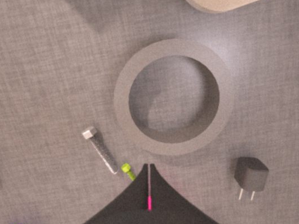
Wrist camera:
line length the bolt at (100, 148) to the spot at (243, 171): 14 cm
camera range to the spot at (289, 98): 20 cm
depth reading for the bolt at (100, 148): 20 cm
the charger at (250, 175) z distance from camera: 20 cm
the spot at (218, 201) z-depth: 24 cm
